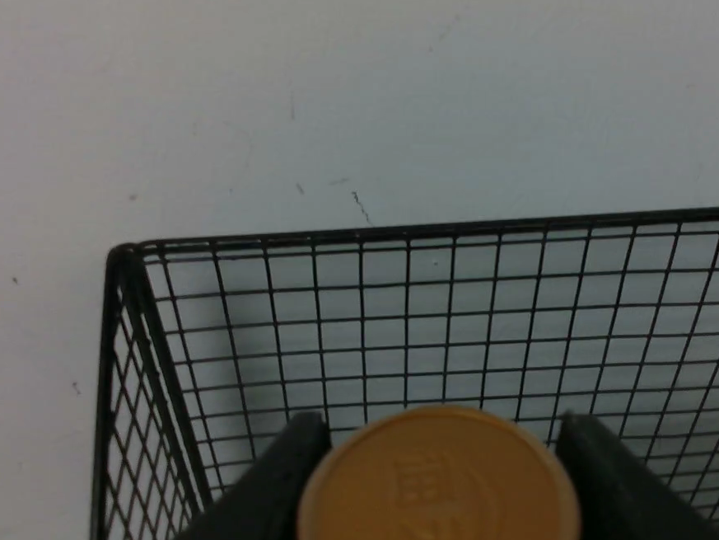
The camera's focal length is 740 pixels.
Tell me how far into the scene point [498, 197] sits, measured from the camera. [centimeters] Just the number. 25.1
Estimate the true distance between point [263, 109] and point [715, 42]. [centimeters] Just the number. 14.0
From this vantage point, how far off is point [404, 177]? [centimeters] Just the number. 24.3
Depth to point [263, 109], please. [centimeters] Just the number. 22.5
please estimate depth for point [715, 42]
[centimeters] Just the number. 22.4
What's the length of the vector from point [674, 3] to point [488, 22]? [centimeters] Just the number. 5.7
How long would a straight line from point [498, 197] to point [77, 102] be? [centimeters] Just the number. 13.2
